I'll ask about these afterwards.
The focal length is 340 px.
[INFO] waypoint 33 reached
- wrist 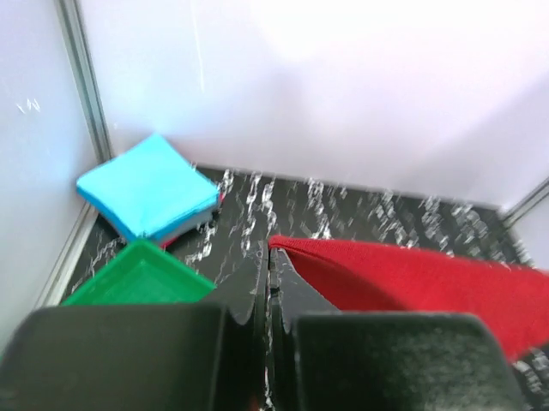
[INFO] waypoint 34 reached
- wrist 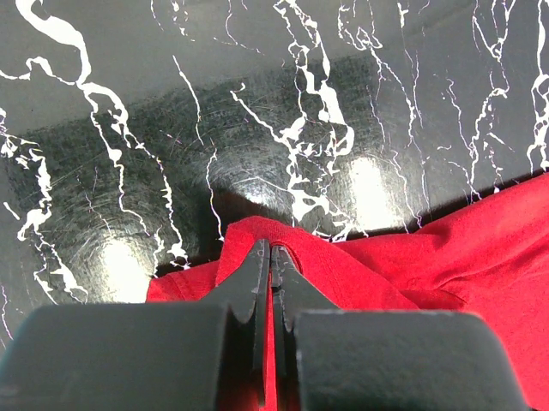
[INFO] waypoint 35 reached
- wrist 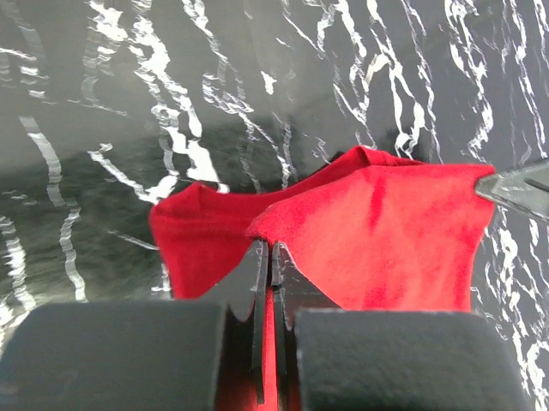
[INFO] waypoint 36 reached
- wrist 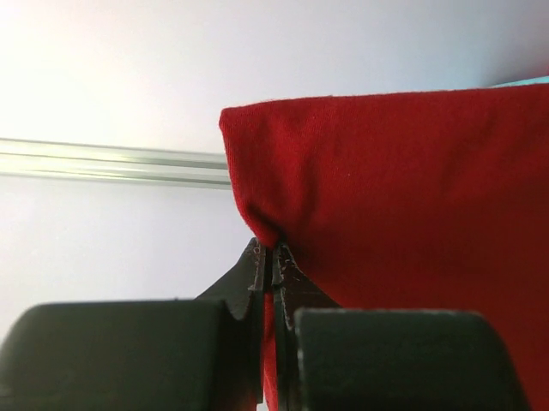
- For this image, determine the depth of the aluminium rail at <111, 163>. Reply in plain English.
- I'd say 37.8 cm.
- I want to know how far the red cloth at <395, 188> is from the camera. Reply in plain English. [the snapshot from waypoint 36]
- That's 12.0 cm.
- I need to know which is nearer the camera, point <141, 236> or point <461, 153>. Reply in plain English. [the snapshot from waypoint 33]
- It's point <141, 236>.
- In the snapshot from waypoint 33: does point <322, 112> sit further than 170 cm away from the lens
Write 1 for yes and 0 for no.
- 0
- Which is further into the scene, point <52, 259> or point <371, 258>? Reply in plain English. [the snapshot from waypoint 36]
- Point <52, 259> is further.
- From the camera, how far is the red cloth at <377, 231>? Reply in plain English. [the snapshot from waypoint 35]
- That's 23.8 cm.
